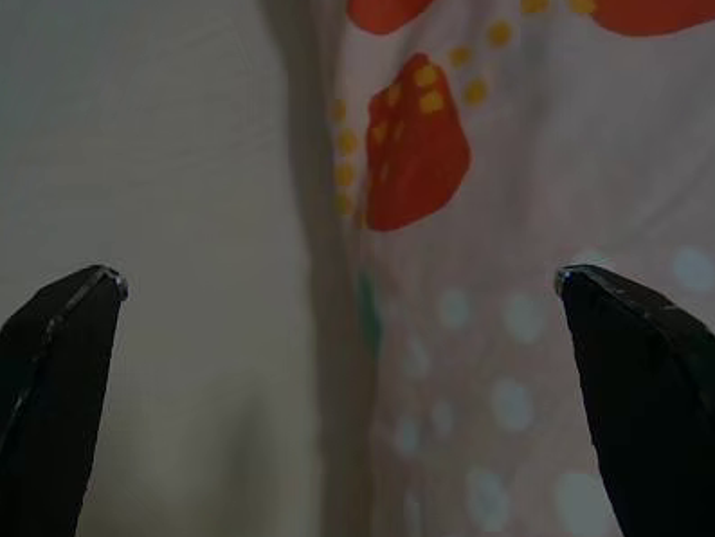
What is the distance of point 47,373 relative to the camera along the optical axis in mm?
79

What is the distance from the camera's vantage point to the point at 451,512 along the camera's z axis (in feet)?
0.710

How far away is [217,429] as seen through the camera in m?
0.329

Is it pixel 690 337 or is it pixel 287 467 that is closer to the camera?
pixel 690 337

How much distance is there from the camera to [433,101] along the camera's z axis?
26.6 cm

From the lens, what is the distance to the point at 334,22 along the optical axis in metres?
0.313

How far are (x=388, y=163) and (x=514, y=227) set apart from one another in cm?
6.5

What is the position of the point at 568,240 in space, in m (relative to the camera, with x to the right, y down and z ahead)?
(0.061, -0.009, 0.220)

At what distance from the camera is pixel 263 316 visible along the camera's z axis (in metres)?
0.347

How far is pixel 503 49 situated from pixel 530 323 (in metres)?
0.098

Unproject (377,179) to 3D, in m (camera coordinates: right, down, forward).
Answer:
(0.007, -0.034, 0.281)

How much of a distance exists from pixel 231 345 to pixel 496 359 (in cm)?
15.7

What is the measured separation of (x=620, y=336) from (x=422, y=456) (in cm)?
14.3

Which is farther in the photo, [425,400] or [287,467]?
[287,467]

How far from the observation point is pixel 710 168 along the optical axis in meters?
0.217

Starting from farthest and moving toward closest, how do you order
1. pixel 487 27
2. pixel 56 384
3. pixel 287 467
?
1. pixel 287 467
2. pixel 487 27
3. pixel 56 384

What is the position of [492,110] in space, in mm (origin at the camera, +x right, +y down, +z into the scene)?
(45, -53, 249)

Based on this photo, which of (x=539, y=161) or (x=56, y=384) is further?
(x=539, y=161)

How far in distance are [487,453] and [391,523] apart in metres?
0.047

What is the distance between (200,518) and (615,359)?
258mm

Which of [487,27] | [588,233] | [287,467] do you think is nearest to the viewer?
[588,233]

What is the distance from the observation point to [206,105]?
0.401m

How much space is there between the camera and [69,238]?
374mm
